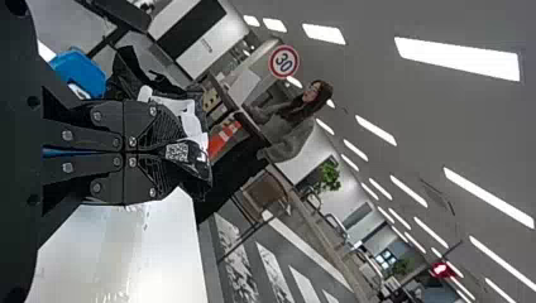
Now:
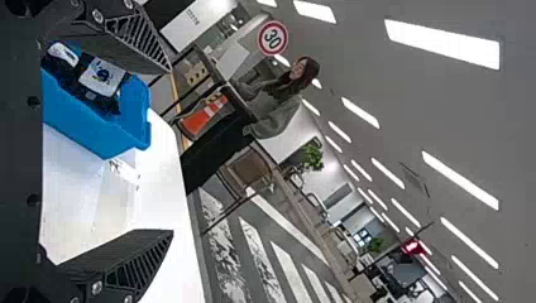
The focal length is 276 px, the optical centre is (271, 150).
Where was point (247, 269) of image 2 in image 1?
[265, 297]
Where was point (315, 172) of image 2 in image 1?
[332, 191]
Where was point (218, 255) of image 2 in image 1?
[235, 283]
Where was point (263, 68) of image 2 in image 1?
[276, 90]
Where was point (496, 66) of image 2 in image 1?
[516, 78]
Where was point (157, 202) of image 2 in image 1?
[167, 241]
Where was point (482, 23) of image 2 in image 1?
[496, 36]
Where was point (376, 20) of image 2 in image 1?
[385, 39]
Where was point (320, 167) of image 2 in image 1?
[337, 186]
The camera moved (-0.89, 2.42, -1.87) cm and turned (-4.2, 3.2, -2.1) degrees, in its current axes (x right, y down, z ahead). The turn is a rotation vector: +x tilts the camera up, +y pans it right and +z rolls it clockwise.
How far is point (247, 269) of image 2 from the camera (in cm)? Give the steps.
Same point in image 1: (265, 297)
Lens distortion: small
Without the rotation = (265, 297) rotated by (4.2, -3.2, 2.1) degrees = (245, 272)
Disparity in y = 272 - 269 = 3 px, too small to triangulate
Depth by eye ≈ 252.6 cm
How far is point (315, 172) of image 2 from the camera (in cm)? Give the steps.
Same point in image 1: (332, 191)
Lens distortion: small
Without the rotation = (332, 191) rotated by (4.2, -3.2, 2.1) degrees = (314, 172)
Disparity in x = 314 - 315 = -1 px, too small to triangulate
Depth by eye ≈ 743.1 cm
